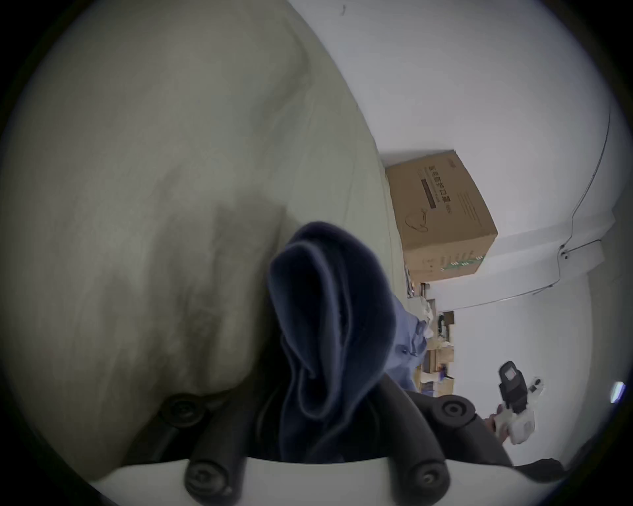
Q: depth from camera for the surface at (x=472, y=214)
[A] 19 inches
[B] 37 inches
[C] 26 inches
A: [C] 26 inches
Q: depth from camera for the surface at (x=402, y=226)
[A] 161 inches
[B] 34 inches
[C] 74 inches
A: [B] 34 inches
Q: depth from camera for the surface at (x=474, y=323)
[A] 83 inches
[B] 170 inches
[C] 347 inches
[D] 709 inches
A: [A] 83 inches
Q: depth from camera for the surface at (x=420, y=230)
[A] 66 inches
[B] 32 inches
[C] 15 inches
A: [B] 32 inches
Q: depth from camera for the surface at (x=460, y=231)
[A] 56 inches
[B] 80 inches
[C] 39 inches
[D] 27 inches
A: [D] 27 inches
